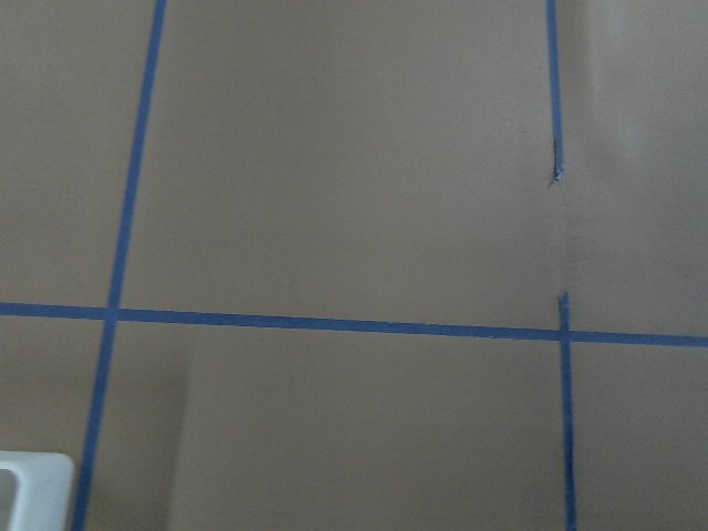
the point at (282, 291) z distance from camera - 436 millimeters
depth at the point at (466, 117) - 500 millimeters
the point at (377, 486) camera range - 417 millimeters
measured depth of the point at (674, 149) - 531 millimeters
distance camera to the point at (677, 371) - 482 millimeters
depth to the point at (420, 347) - 446 millimeters
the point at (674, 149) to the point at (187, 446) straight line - 545 millimeters
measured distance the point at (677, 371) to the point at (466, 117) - 312 millimeters
